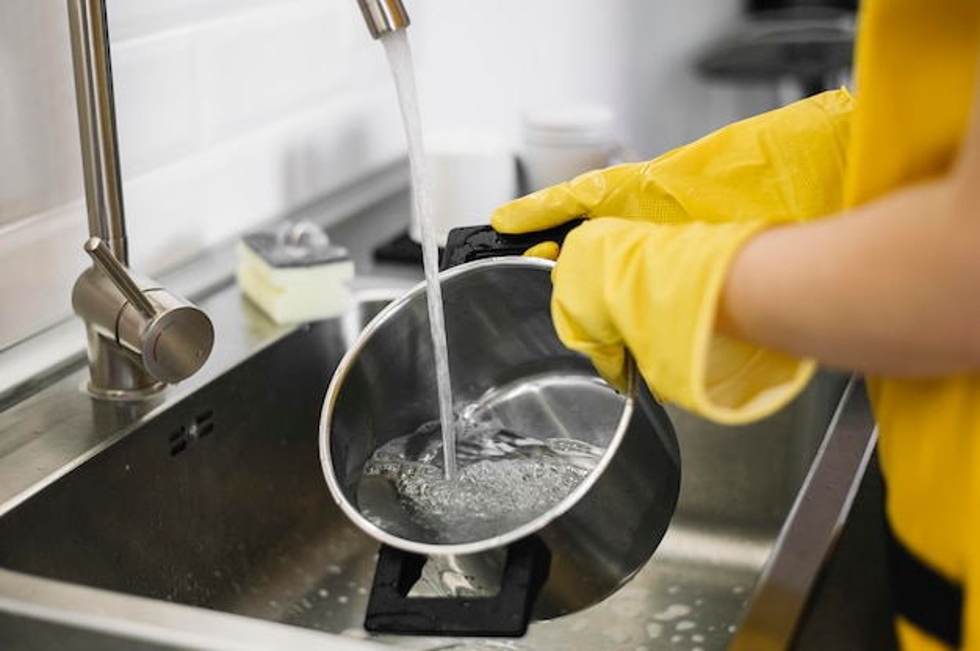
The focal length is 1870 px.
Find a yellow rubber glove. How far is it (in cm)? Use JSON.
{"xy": [713, 174], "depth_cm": 110.9}
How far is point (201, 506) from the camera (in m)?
1.231
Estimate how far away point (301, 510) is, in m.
1.340
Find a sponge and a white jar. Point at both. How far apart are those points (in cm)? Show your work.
Sponge: pixel (295, 273), depth ≈ 133.2 cm
White jar: pixel (465, 179), depth ≈ 153.3 cm
Gap across the image ≈ 14.5 cm
Depth gap = 153.3 - 133.2 = 20.1 cm
Distance = √(gap across the image² + depth gap²) = √(14.5² + 20.1²) = 24.8 cm
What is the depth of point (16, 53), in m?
1.195
